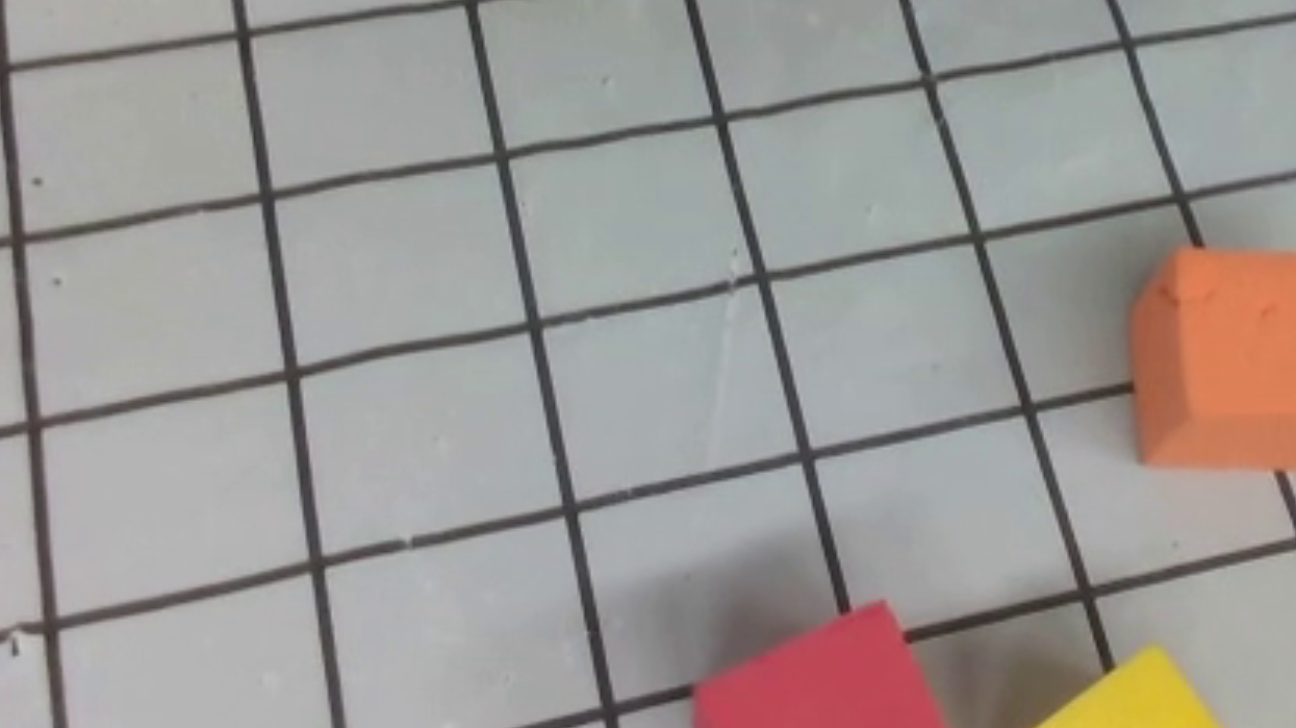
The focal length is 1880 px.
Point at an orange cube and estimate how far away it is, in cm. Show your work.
Location: (1247, 382)
Opposite edges: (1244, 466), (1251, 253)
Size in pixels = sqrt((1251 - 1244)^2 + (466 - 253)^2) = 213 px
Actual size: about 4.4 cm
Depth = focal length * actual size / size in pixels = 1880 * 4.4 / 213 = 38.8 cm
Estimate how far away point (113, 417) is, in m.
0.376
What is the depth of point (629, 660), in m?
0.366
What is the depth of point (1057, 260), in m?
0.414
